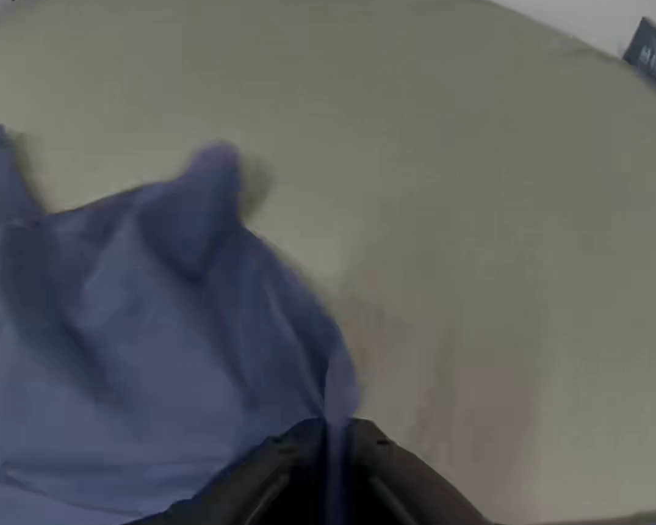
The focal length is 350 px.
- is the camera less than 7 inches away from the spot at (266, 49)
Yes or no?
- No
- is the camera less than 20 inches away from the spot at (221, 70)
Yes or no?
- Yes
- is the camera less than 2.9 inches away from the spot at (583, 301)
Yes or no?
- No
- is the camera less than 14 inches away from the spot at (550, 182)
Yes or no?
- Yes
